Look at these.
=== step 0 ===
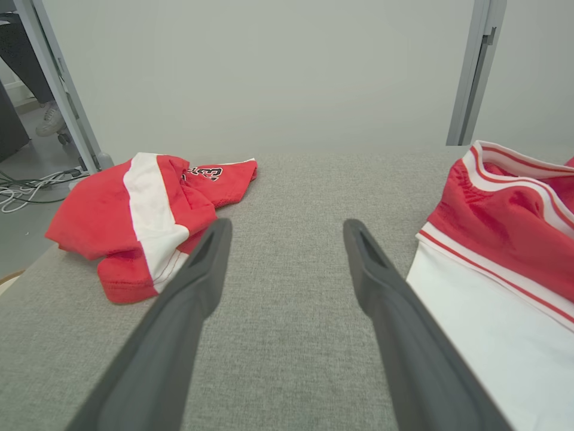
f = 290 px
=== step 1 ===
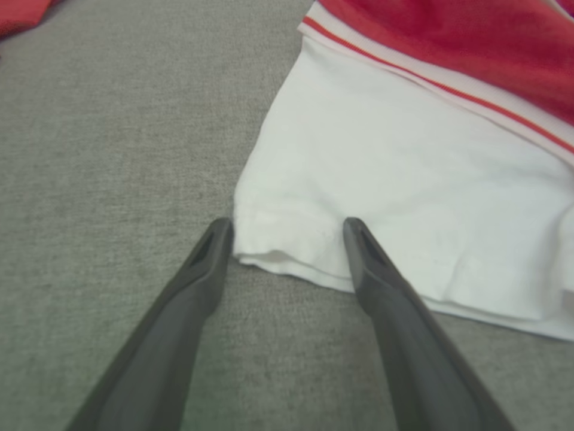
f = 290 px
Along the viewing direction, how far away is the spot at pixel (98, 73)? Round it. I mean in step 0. 75 cm
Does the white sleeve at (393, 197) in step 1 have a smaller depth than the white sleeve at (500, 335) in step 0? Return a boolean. true
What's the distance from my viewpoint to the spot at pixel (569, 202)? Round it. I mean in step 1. 10 cm
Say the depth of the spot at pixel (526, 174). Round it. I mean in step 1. 10 cm
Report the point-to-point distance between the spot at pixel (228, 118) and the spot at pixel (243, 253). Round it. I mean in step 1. 7 cm
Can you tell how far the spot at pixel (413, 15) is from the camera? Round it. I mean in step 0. 57 cm
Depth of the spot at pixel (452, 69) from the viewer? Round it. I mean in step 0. 62 cm
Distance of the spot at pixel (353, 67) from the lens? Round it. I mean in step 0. 65 cm
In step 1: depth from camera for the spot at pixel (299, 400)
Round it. 8 cm
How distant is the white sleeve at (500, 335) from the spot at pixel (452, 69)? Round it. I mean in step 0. 64 cm
